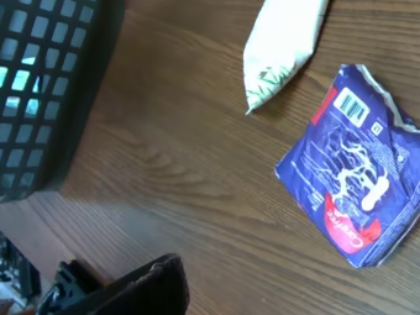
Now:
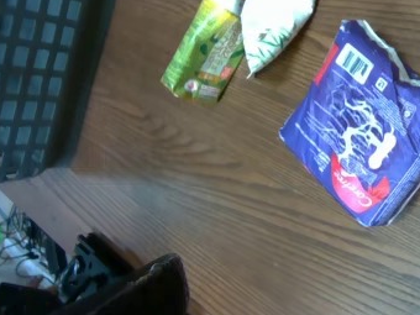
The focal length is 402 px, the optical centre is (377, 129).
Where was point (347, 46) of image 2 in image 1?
[345, 90]
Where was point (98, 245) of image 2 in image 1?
[80, 273]
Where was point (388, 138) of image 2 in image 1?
[381, 182]
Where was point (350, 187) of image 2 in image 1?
[342, 227]
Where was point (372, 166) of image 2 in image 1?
[365, 207]
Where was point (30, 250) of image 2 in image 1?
[2, 272]
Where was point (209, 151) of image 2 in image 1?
[202, 182]
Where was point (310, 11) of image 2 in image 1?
[311, 52]
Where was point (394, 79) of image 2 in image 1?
[389, 125]
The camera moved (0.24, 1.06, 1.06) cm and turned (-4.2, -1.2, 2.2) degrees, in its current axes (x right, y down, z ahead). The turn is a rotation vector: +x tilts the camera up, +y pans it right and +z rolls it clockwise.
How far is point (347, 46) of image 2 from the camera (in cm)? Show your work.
In image 1: (345, 90)
Lens distortion: small
Without the rotation = (345, 90) rotated by (4.2, 1.2, -2.2) degrees = (351, 61)
Parallax in y = 61 - 46 = 15 px
Pixels from centre = 61 - 129 = -68 px
Depth = (focal length · move down - pixels from centre · move ahead) / parallax = (402 · 1.06 - (-68) · 1.06) / 15 = (426.12 - (-72.08)) / 15 = 498.2 / 15 = 33.2 cm
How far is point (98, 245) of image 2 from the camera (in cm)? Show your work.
In image 1: (80, 273)
Lens distortion: too large to triangulate
Estimated depth ≈ 56.2 cm
